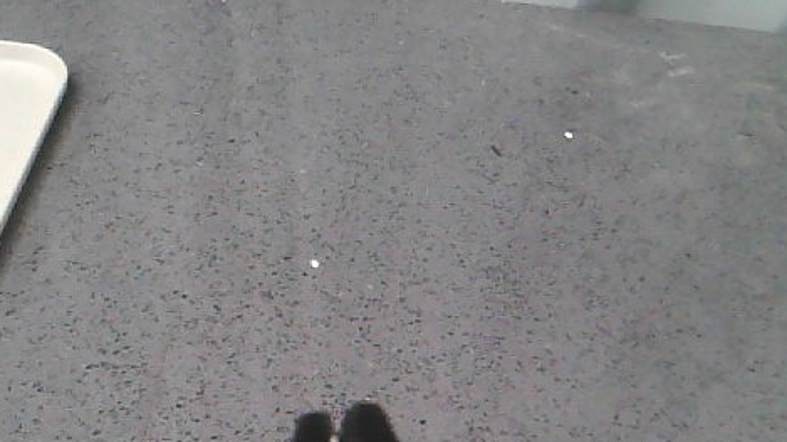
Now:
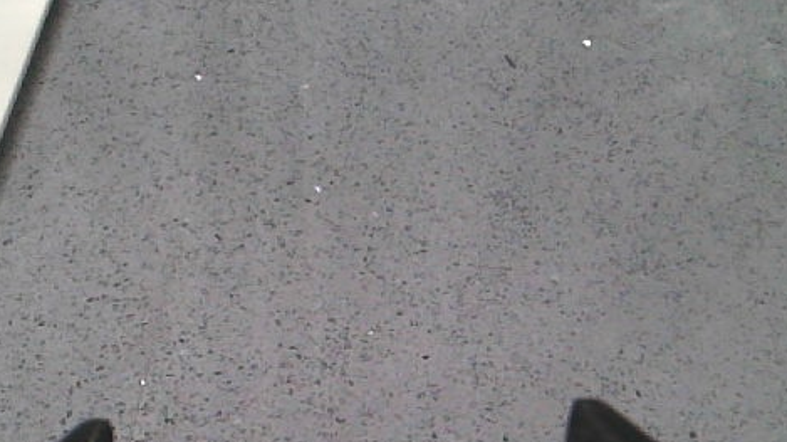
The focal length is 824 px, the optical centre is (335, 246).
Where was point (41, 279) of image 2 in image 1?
[41, 347]
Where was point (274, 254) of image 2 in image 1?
[271, 323]
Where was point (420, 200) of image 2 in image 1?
[413, 274]
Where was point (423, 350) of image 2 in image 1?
[420, 415]
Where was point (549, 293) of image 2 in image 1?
[543, 361]
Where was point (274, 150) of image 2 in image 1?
[272, 228]
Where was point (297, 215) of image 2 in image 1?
[295, 288]
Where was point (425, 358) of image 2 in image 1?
[422, 423]
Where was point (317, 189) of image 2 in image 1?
[314, 263]
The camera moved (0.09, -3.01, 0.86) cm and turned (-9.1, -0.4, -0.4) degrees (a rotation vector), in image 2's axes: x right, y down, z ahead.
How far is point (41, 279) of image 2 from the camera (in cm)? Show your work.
Match in image 1: (41, 347)
Lens distortion: small
Without the rotation = (41, 347) rotated by (9.1, 0.4, 0.4) degrees = (49, 214)
Disparity in y = 214 - 279 = -65 px
Pixels from centre = 214 - 246 = -32 px
Depth = (focal length · move down - pixels from centre · move ahead) / disparity = (824 · (-3.01) - (-32) · 0.86) / (-65) = (-2480.24 - (-27.52)) / (-65) = -2452.72 / (-65) = 37.7 cm
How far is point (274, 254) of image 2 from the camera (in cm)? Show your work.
Match in image 1: (271, 323)
Lens distortion: small
Without the rotation = (271, 323) rotated by (9.1, 0.4, 0.4) degrees = (277, 191)
Disparity in y = 191 - 254 = -63 px
Pixels from centre = 191 - 246 = -55 px
Depth = (focal length · move down - pixels from centre · move ahead) / disparity = (824 · (-3.01) - (-55) · 0.86) / (-63) = (-2480.24 - (-47.3)) / (-63) = -2432.94 / (-63) = 38.6 cm
